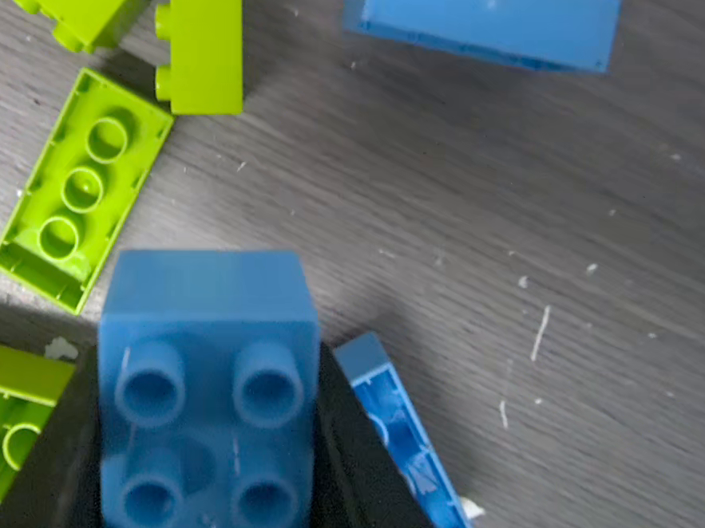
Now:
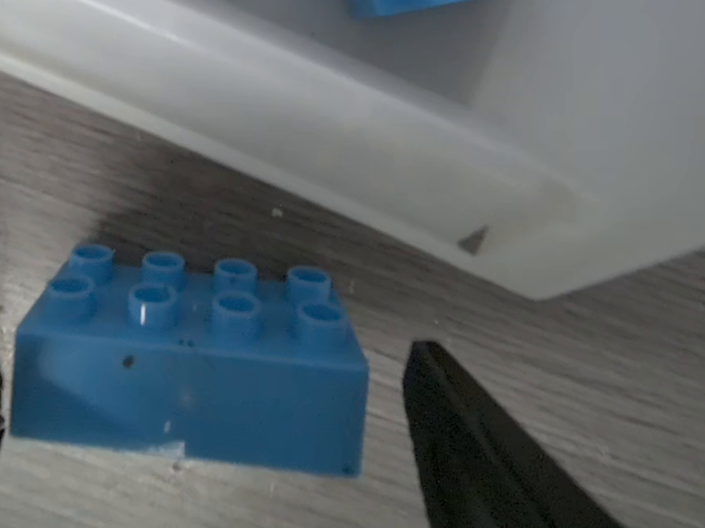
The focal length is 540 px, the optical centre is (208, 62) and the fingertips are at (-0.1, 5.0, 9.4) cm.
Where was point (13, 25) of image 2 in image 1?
out of view
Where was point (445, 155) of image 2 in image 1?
out of view
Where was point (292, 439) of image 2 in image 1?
[564, 38]
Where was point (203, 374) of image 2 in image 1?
out of view
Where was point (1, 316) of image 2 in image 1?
[296, 1]
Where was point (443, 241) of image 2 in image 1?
out of view
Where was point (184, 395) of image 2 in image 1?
[491, 1]
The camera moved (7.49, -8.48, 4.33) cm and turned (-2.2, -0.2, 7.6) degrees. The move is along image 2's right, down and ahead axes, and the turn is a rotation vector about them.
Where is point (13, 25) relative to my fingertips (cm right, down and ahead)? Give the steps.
Match in image 1: out of view, so can't triangulate
Estimated depth ≈ 8.6 cm
Right of the camera = (x − centre x) × depth / focal length = (13 − 208) × 8.6 / 540 = -3.1 cm
Down from the camera = (y − centre y) × depth / focal length = (25 − 62) × 8.6 / 540 = -0.6 cm
Offset = (right, down, depth) − fingertips = (-3.1, -0.6, 8.6) − (-0.1, 5.0, 9.4) = (-3.0, -5.6, -0.8) cm
Would the fingertips close on that exact spot? no
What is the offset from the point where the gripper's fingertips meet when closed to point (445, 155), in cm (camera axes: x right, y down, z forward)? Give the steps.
Match in image 1: out of view, so can't triangulate
Estimated depth ≈ 7.9 cm
Right of the camera = (x − centre x) × depth / focal length = (445 − 208) × 7.9 / 540 = 3.5 cm
Down from the camera = (y − centre y) × depth / focal length = (155 − 62) × 7.9 / 540 = 1.4 cm
Offset = (right, down, depth) − fingertips = (3.5, 1.4, 7.9) − (-0.1, 5.0, 9.4) = (3.6, -3.6, -1.5) cm
Would the fingertips close on that exact spot? no
